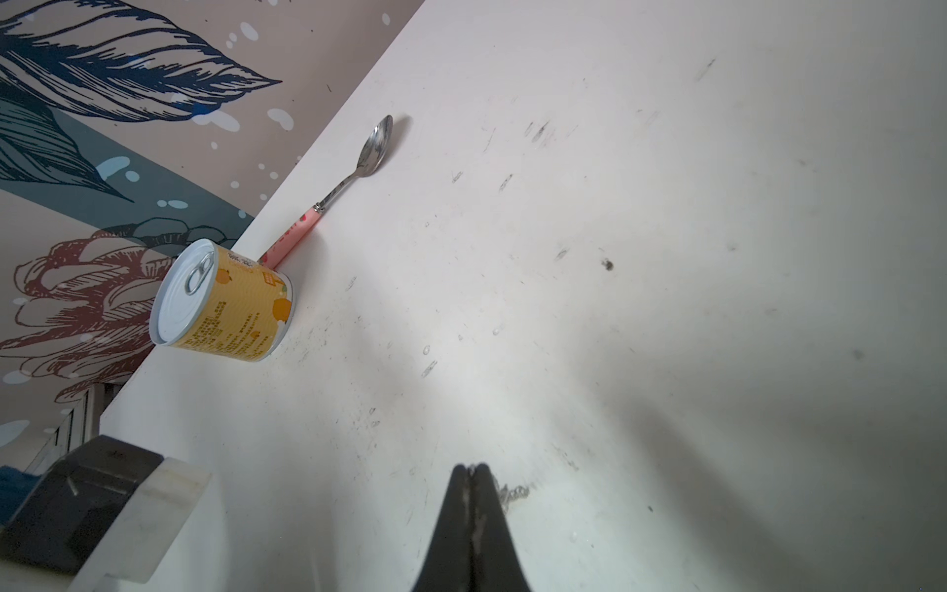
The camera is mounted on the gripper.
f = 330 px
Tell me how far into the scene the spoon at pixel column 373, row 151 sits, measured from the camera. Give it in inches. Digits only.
11
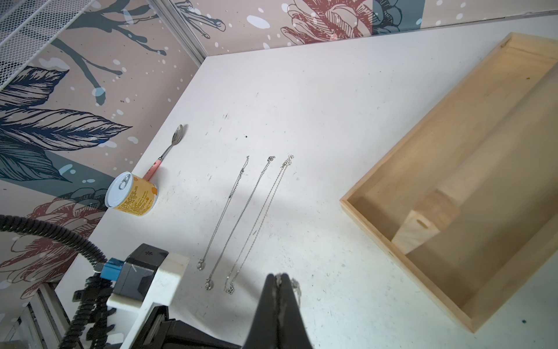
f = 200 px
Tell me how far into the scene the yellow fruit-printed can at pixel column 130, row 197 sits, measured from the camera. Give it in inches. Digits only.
16
